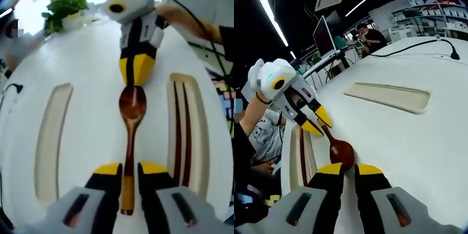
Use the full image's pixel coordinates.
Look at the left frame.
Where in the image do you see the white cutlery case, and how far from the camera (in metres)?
(92,96), 0.179 metres

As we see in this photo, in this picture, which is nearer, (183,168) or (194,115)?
(183,168)

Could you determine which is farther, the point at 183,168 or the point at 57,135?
the point at 57,135

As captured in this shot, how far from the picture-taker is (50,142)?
0.153 m

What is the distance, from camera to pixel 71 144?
146 millimetres

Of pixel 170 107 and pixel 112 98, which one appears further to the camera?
pixel 112 98

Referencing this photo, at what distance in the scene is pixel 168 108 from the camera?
0.473ft

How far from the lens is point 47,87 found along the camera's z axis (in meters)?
0.226

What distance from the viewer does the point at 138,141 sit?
13.2 centimetres

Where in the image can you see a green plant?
(63, 9)

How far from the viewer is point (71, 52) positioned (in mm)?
298

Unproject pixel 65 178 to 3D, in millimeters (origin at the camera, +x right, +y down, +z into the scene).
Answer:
(-77, 87, 123)

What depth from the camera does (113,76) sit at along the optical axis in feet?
0.638

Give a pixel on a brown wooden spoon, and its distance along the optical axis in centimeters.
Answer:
(133, 104), 14.5 centimeters

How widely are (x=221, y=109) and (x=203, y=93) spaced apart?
0.158ft

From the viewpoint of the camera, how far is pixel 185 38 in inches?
54.99

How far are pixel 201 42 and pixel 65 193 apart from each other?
8.929ft

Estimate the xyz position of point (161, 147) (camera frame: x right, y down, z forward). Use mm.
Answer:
(55, 39, 122)

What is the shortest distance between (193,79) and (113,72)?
0.494 feet

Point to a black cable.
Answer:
[19, 88]

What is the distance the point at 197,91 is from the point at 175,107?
0.052 meters
